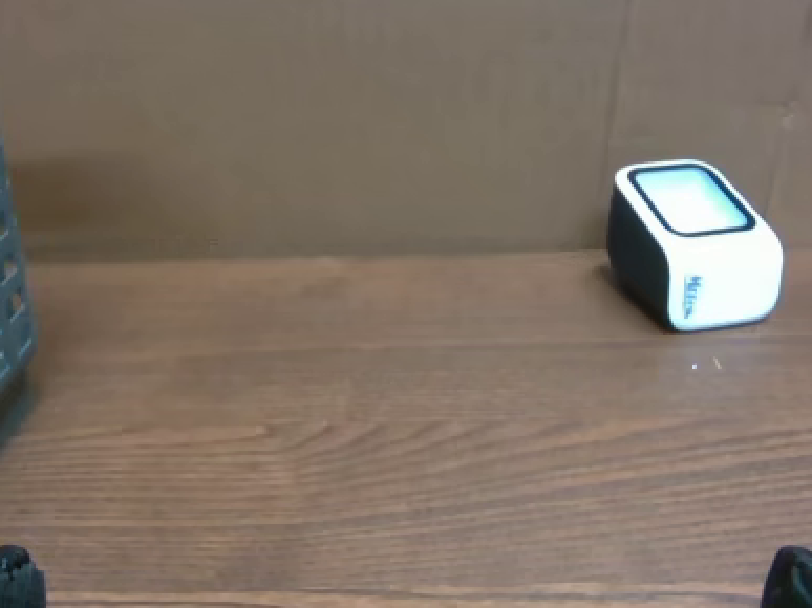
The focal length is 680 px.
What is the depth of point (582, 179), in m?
0.593
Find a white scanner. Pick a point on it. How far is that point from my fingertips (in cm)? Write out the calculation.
Where the fingertips would meet: at (386, 586), depth ≈ 9.5 cm
White scanner: at (695, 244), depth ≈ 46.5 cm
Forward = object depth - fingertip depth = 46.5 - 9.5 = 37.0 cm
Right of the fingertips ≈ 20.8 cm
Down from the fingertips ≈ -10.3 cm
Total distance = √(forward² + right² + down²) = √(37.0² + 20.8² + (-10.3)²) = 43.7 cm
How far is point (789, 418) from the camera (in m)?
0.394
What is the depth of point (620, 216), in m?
0.516
